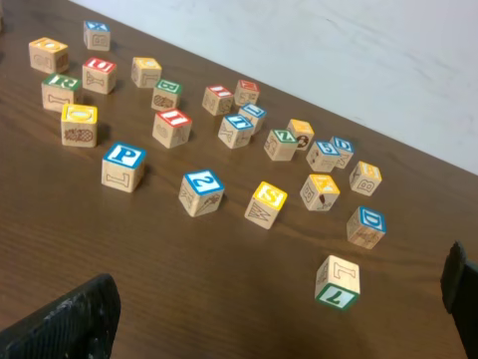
Question: How far do I need to slide sideways to line up with the pale-sided cube near [202, 185], in inches?
Answer: 2.6 left

Question: The gripper tips — how far from the yellow-faced cube near [269, 197], in inches?
Answer: 8.9

Question: If the hand keeps moving straight where it points, how far until the fingertips are level with the pale-sided cube near [202, 185], in inches?
Answer: 7.7

